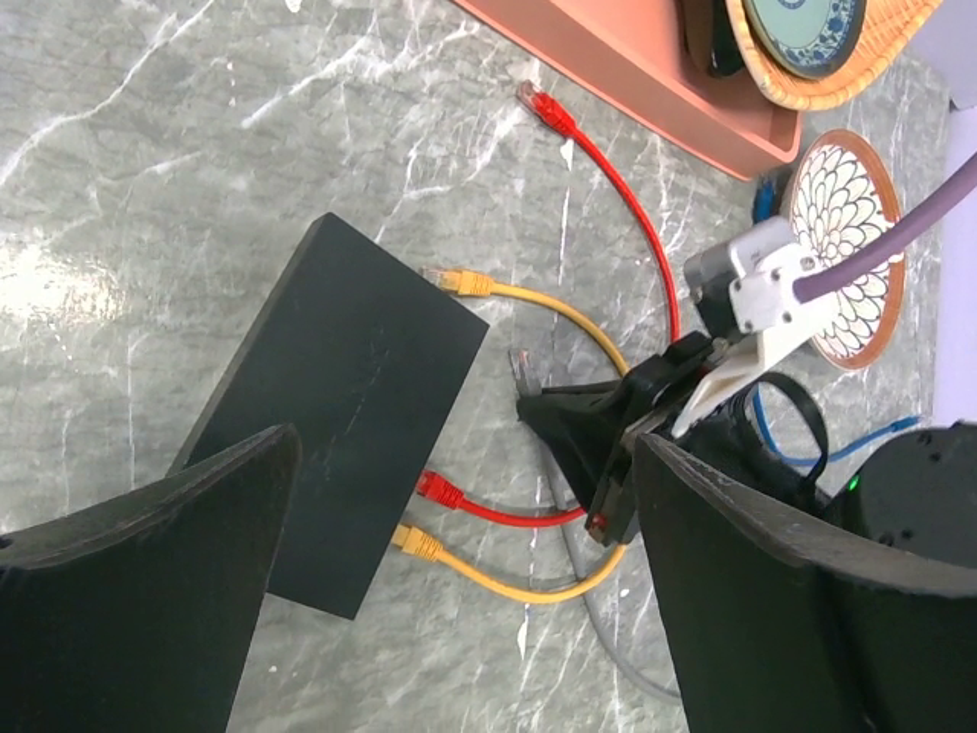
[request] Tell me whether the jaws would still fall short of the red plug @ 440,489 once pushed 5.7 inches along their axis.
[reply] no
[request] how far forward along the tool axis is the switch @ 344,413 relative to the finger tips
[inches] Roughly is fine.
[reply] 3 inches along the approach axis.
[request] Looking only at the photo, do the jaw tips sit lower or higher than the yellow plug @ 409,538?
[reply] The jaw tips are higher in the photo.
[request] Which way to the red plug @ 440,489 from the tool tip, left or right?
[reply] For the red plug @ 440,489, it's left.
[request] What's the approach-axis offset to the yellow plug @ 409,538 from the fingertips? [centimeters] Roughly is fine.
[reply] Roughly 4 centimeters.
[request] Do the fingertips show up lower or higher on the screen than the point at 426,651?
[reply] The fingertips are higher in the picture.
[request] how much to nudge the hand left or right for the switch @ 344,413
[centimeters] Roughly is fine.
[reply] About 6 centimeters to the left.
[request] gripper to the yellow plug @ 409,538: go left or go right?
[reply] I'd say left.
